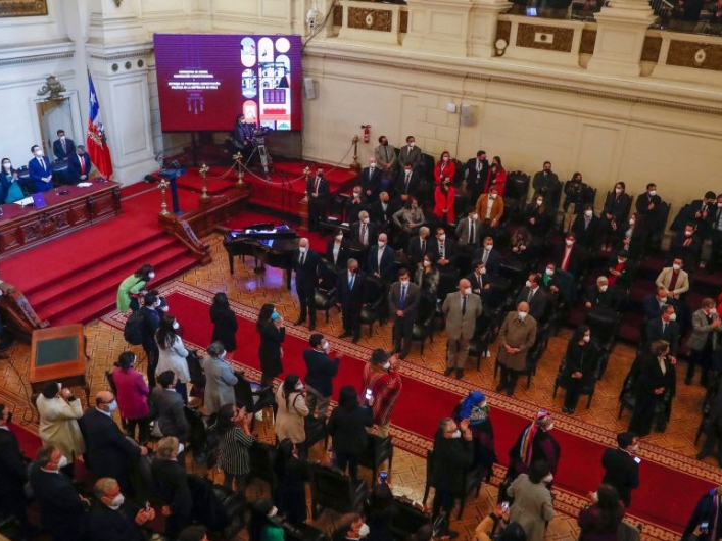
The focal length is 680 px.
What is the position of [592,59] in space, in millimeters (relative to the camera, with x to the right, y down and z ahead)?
(4182, -3804, 12124)

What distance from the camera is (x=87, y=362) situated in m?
9.66

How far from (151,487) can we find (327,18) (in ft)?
37.8

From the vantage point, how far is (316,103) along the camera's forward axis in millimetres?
15998

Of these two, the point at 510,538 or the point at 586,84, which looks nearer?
the point at 510,538

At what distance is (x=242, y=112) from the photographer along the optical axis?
1536 centimetres

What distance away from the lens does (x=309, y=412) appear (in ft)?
25.8

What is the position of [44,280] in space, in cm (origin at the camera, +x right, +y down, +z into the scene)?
(-509, 16, 1101)

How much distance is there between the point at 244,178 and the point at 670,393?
1026 cm

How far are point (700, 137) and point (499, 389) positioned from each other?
5.96m

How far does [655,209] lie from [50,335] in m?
9.79

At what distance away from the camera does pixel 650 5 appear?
11.7 m

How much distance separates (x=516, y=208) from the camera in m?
12.8

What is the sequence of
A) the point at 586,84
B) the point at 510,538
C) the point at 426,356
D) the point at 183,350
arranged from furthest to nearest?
the point at 586,84
the point at 426,356
the point at 183,350
the point at 510,538

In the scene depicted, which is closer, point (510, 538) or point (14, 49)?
point (510, 538)

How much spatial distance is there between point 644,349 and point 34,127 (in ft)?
40.1

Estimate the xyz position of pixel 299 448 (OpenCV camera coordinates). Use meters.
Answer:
(-0.68, 1.98, 7.53)

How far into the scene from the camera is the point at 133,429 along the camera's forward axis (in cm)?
809

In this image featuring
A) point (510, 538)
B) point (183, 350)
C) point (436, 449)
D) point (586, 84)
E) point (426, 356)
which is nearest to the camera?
point (510, 538)

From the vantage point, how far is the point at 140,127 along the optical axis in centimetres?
1524

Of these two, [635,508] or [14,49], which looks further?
[14,49]

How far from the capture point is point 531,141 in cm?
1333

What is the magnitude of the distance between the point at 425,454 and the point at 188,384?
3152 mm
